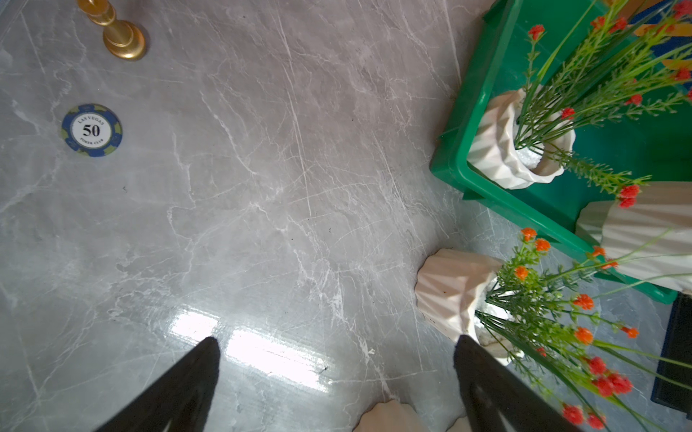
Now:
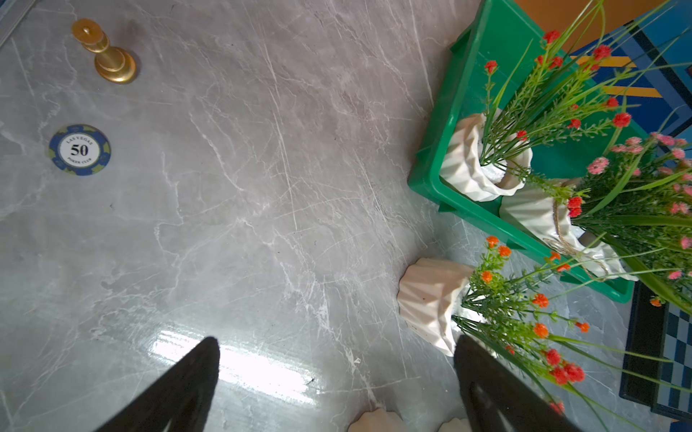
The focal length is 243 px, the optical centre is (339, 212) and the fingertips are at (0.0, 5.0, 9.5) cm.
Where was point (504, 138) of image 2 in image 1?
[545, 118]
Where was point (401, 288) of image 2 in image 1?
[419, 280]
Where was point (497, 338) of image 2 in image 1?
[527, 339]
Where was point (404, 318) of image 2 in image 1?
[422, 311]
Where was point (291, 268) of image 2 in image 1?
[304, 255]
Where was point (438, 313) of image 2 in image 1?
[460, 308]
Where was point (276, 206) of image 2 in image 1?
[290, 191]
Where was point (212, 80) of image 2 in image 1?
[224, 55]
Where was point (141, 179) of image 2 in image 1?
[153, 161]
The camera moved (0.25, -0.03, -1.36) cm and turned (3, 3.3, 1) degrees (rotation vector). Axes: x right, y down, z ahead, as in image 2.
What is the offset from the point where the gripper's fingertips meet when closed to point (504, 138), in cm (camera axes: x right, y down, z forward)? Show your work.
In image 1: (545, 118)
Lens distortion: small
With the camera's turn undone = (545, 118) rotated by (-3, -3.3, -1) degrees = (517, 133)
Parallax in x = 517 − 504 = 13 px
Pixels from centre = 517 − 339 = 178 px
Depth = (focal length × move right − pixels from centre × move ahead) / parallax = (243 × 0.25 − 178 × (-1.36)) / 13 = (60.75 − (-242.08)) / 13 = 302.83 / 13 = 23.3 cm
Right of the camera ≈ 15.9 cm
Down from the camera ≈ -6.7 cm
Offset = (right, down, depth) − fingertips = (15.9, -6.7, 23.3) − (0.0, 5.0, 9.5) = (15.9, -11.7, 13.8) cm
If I closed now, would that point be between the fingertips? no
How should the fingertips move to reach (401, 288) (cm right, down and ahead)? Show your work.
In image 1: (419, 280)
Lens distortion: small
With the camera's turn undone = (419, 280) rotated by (-3, -3.3, -1) degrees = (406, 291)
Parallax in x = 406 − 401 = 5 px, too small to triangulate
Depth ≈ 28.9 cm
Right of the camera ≈ 7.4 cm
Down from the camera ≈ 8.5 cm
Offset = (right, down, depth) − fingertips = (7.4, 8.5, 28.9) − (0.0, 5.0, 9.5) = (7.4, 3.5, 19.4) cm
If I closed now, would that point be between the fingertips? no
